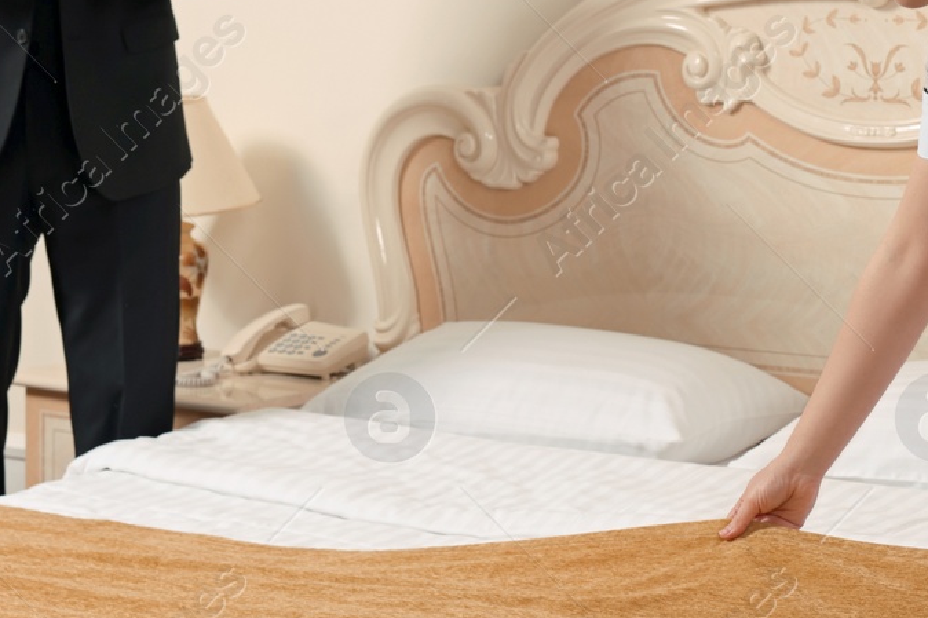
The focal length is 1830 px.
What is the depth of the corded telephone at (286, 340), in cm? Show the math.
Opposite edges: (228, 341), (369, 351)
Physical span across the view ~ 24.9 cm
Apparent span = sqrt((369 - 228)**2 + (351 - 341)**2) = 141 px
Distance from the camera = focal length * physical span / apparent span = 1830 * 24.9 / 141 = 323.2 cm
